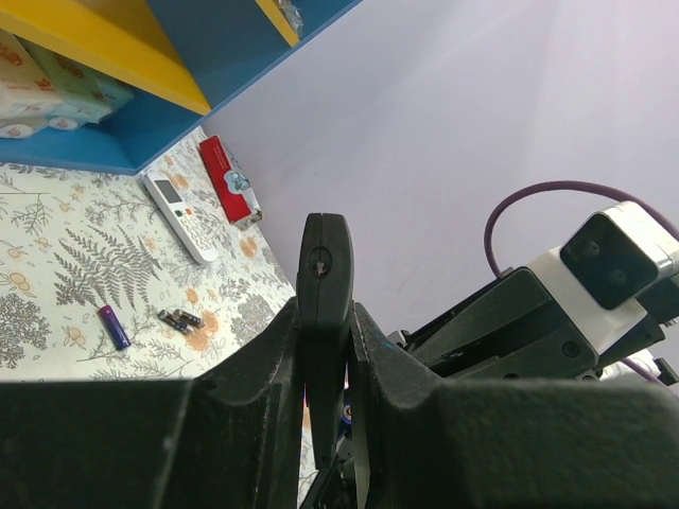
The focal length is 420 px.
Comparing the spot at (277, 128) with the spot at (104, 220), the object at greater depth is the spot at (277, 128).
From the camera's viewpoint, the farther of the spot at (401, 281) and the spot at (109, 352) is the spot at (401, 281).
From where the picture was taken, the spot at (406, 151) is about 83cm away.
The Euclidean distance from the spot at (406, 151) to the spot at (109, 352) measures 65cm.
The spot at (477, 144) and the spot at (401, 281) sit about 30cm from each other.
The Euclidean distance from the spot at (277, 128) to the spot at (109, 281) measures 59cm.
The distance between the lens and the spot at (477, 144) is 79cm.
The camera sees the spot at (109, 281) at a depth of 41cm.
